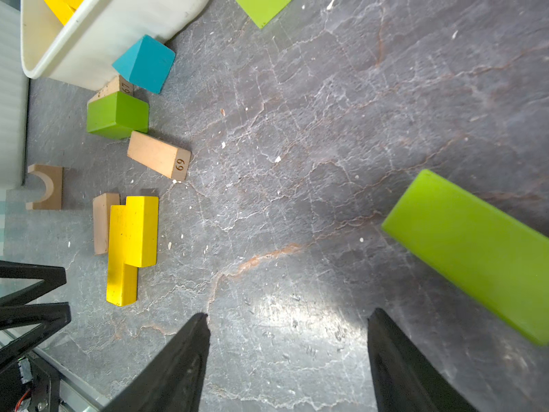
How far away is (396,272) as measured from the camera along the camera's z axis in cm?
11.8

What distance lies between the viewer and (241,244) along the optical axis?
0.17 metres

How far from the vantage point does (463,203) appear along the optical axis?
8.1cm

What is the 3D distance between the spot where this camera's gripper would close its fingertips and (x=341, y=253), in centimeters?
5.5

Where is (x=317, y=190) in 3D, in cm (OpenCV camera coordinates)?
(2.7, -1.0, 14.2)

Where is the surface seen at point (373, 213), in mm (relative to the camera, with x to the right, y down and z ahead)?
(54, 4, 124)

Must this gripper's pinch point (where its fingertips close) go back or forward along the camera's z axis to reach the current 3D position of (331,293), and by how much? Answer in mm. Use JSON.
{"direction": "forward", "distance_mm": 40}

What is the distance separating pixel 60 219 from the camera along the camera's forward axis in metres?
0.35

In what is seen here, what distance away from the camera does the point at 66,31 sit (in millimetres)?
187

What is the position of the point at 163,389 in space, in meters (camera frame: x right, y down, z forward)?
(-0.031, 0.048, 0.068)

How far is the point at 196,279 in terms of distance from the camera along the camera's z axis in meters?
0.20

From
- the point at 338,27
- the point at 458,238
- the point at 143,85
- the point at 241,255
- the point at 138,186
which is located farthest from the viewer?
the point at 138,186

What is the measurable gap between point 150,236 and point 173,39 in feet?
0.58

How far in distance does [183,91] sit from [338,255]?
0.19 m

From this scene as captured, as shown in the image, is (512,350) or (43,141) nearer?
(512,350)

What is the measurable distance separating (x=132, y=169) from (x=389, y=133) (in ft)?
0.83

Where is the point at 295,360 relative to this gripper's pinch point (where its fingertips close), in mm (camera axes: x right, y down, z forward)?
(8, 43, 52)

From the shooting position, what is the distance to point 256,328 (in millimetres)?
164

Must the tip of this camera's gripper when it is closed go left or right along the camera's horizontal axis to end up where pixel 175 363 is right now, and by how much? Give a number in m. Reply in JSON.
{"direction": "left", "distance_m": 0.036}

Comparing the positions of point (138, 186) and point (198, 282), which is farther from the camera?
point (138, 186)

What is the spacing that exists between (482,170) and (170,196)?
0.23m

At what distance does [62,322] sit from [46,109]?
1.262 feet

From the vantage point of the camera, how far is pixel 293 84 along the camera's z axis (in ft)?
0.50

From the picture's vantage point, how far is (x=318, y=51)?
143 mm

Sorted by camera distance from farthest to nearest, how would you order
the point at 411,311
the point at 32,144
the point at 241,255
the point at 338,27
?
1. the point at 32,144
2. the point at 241,255
3. the point at 338,27
4. the point at 411,311

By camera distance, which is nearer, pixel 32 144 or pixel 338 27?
pixel 338 27

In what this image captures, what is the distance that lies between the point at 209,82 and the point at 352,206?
15.3cm
